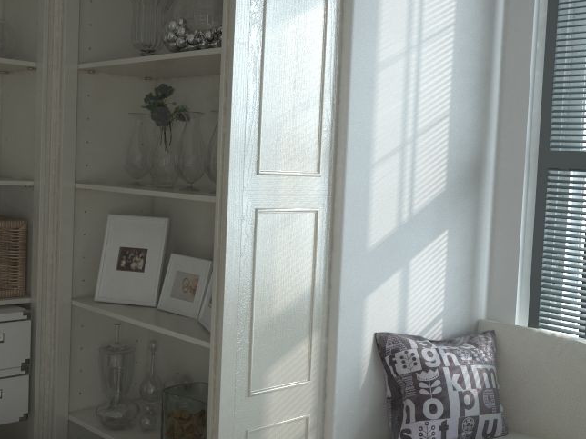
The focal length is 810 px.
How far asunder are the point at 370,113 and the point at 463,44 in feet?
1.71

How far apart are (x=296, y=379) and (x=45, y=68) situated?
136 cm

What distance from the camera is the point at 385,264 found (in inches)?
98.7

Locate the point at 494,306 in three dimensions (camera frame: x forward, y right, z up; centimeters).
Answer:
(291, 73, -32)

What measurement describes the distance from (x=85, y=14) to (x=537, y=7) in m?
1.57

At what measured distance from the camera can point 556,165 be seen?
2.69m

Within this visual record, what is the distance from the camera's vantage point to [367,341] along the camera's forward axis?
97.5 inches

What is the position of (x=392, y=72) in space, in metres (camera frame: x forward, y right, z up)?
(2.46, 0.30, 0.45)

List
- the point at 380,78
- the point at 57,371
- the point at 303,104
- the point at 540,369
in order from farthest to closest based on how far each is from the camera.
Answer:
the point at 57,371
the point at 540,369
the point at 380,78
the point at 303,104

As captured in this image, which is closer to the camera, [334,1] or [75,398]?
[334,1]

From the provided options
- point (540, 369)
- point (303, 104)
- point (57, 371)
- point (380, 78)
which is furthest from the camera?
point (57, 371)

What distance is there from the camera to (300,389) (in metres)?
2.34

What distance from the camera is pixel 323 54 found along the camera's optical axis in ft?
7.55

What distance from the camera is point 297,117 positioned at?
2253 millimetres

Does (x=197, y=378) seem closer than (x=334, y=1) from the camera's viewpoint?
No

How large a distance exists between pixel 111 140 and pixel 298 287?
1.02m

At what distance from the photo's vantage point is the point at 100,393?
2.96 m

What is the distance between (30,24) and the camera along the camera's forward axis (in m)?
2.86

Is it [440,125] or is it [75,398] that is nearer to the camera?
[440,125]

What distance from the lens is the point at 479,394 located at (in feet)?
8.30

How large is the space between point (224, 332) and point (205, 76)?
1.04 metres

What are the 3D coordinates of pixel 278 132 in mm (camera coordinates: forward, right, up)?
(2212, -38, 240)

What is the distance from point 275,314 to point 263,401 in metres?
0.24
